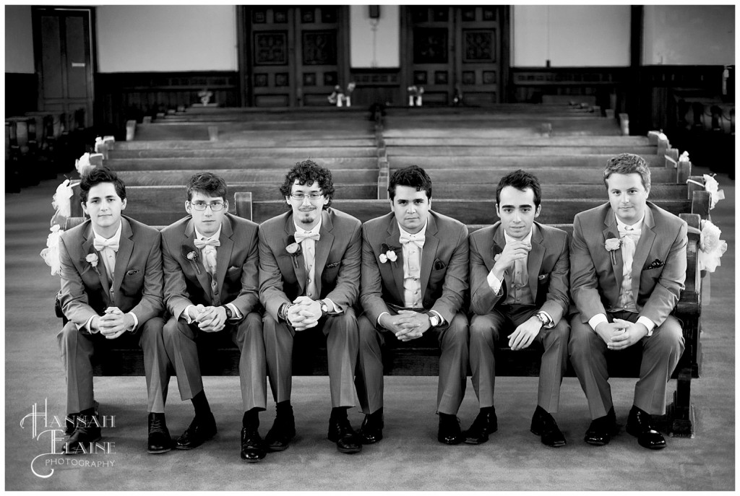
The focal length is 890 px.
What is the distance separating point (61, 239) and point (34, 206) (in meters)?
6.75

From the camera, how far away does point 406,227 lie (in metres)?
3.44

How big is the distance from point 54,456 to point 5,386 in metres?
0.95

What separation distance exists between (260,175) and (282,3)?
31.4 feet

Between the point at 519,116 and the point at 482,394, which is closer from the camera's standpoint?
the point at 482,394

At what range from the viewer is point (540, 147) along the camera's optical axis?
5.80 m

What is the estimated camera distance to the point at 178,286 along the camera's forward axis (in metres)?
3.39

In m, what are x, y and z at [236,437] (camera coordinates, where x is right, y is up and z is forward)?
(-0.49, -0.70, 3.30)

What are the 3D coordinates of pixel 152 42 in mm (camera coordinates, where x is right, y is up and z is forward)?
(-3474, 3272, 14188)

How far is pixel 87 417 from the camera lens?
3.23m

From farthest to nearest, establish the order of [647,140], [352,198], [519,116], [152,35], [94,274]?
[152,35]
[519,116]
[647,140]
[352,198]
[94,274]

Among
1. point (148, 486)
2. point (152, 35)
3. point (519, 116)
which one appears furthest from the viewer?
point (152, 35)

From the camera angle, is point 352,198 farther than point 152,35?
No

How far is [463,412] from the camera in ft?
11.8

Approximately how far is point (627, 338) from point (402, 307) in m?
0.86

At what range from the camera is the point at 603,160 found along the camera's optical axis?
5.45m

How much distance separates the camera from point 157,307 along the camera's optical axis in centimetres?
333

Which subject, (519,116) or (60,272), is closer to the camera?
(60,272)

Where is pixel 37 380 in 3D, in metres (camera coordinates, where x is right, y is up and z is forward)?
(-1.50, -0.60, 4.02)

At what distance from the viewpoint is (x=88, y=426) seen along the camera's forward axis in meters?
3.23

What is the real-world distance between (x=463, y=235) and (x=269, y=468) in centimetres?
115

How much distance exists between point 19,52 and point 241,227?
38.3 feet

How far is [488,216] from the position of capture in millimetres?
4254
